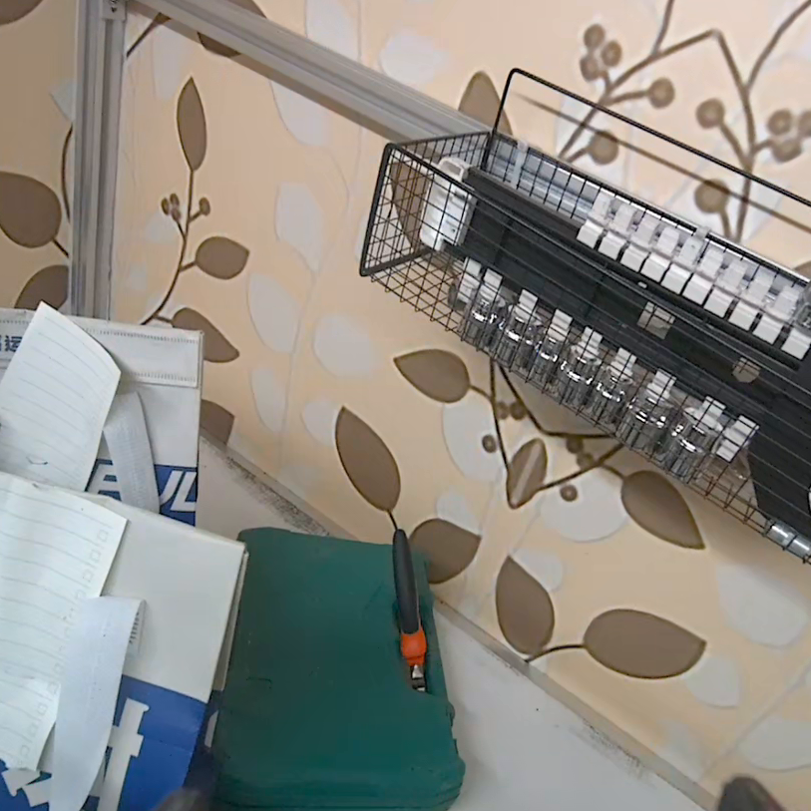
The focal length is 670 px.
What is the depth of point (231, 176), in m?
0.711
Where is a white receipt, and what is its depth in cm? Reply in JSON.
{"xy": [50, 404], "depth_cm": 41.3}
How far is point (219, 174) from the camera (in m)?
0.717
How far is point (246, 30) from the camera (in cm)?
63.2
